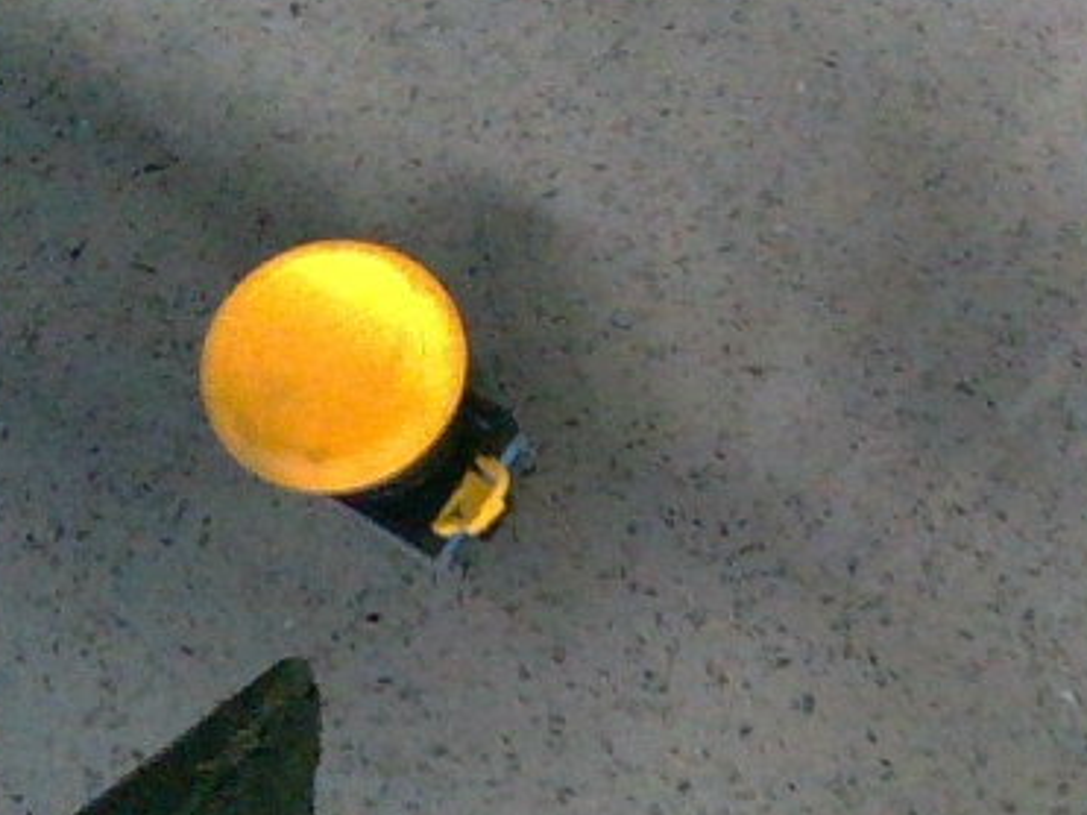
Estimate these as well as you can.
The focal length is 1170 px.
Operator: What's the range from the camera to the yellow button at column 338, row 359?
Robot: 16.9cm.
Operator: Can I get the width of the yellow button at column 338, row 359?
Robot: Best guess: 3.8cm.
